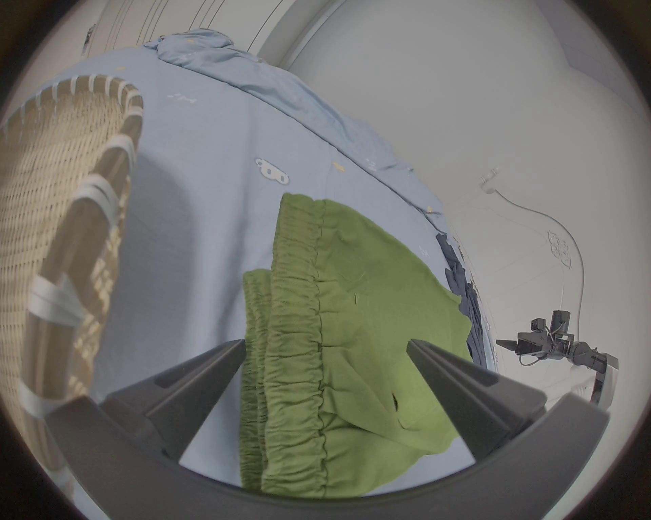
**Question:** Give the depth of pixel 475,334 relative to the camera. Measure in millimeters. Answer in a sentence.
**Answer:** The z-distance from the camera to pixel 475,334 is 428 mm.

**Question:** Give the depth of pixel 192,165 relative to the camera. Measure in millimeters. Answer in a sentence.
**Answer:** The z-distance from the camera to pixel 192,165 is 132 mm.

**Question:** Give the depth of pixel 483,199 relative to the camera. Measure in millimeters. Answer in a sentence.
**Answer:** The z-distance from the camera to pixel 483,199 is 894 mm.

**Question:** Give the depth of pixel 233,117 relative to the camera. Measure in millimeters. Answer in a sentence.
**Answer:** The z-distance from the camera to pixel 233,117 is 209 mm.

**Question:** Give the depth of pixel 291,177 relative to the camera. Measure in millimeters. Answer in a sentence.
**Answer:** The z-distance from the camera to pixel 291,177 is 222 mm.

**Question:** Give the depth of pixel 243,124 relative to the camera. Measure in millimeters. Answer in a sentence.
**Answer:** The z-distance from the camera to pixel 243,124 is 216 mm.

